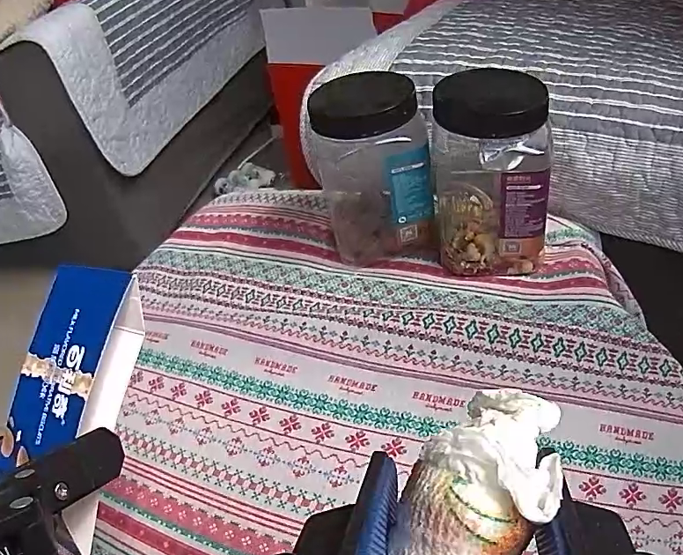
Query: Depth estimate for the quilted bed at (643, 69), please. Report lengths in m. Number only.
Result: 0.487
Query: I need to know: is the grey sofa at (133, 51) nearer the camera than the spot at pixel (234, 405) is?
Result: no
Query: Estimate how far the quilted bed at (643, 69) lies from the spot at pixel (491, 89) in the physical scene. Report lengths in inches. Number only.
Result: 8.9
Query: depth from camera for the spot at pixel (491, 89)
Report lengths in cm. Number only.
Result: 40.8
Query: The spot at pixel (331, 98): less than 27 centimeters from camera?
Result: no
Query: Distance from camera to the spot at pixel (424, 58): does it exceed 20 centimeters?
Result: yes
